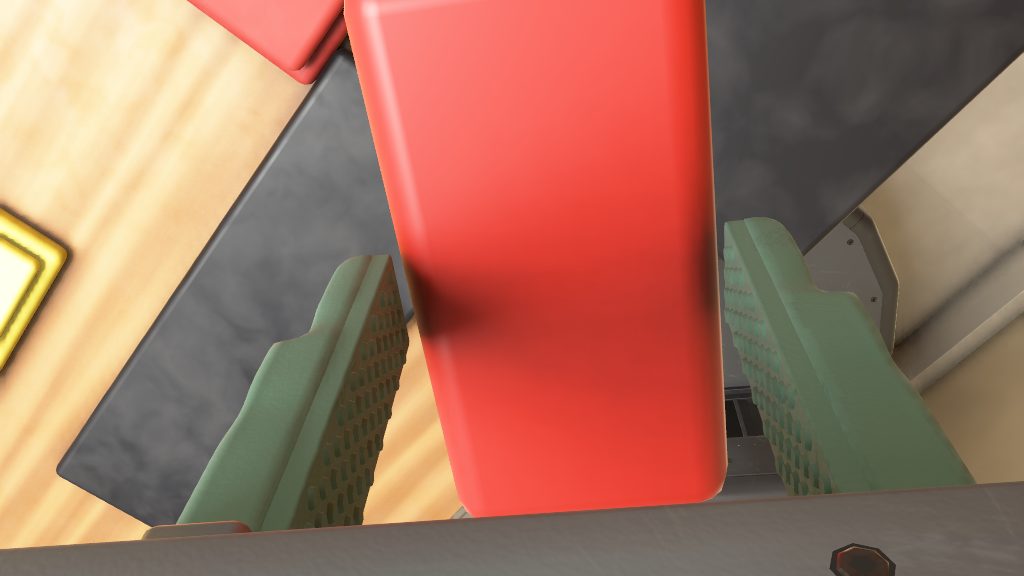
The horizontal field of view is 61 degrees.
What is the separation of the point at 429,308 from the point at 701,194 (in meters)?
0.054

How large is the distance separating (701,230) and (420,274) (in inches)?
2.04

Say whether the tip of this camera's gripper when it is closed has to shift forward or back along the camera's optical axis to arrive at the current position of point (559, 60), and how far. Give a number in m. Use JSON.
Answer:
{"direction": "back", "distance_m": 0.023}

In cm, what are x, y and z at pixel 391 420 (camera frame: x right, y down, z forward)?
(-10.3, 11.3, 74.5)

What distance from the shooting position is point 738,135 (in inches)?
20.87

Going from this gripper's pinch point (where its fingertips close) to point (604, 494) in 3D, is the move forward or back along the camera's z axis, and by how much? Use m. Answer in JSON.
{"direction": "forward", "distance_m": 0.020}

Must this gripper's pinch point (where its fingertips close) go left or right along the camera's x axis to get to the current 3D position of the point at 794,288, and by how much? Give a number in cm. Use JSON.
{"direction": "right", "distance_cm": 3.3}

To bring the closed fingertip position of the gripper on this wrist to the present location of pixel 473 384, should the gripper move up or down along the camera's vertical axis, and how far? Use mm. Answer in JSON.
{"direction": "down", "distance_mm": 20}

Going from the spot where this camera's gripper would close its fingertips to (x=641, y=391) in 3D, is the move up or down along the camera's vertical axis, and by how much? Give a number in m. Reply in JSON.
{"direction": "down", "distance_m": 0.021}

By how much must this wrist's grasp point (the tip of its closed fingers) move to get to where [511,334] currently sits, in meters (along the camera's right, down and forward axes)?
(-0.009, 0.010, 0.002)

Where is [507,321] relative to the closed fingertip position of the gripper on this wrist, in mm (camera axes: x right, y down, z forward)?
(-10, 7, 1)

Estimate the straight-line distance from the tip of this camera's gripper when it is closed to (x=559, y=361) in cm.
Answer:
1.6

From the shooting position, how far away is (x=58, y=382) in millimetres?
746

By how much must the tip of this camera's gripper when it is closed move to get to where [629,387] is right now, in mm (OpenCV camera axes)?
(14, 20, 7)

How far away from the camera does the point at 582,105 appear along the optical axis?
0.474ft

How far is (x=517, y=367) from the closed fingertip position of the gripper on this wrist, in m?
0.019

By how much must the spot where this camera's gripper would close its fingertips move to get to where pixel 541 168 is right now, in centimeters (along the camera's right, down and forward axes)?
(-0.4, -2.0, -1.4)

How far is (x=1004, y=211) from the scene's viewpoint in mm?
1407

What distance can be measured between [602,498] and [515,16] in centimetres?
10.1

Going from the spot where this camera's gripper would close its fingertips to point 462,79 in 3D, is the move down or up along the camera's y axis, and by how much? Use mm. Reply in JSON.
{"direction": "up", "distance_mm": 34}
